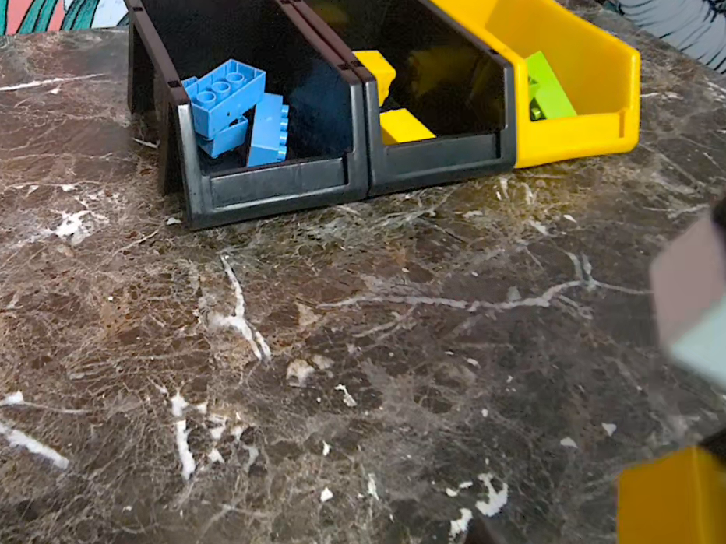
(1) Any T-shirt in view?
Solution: no
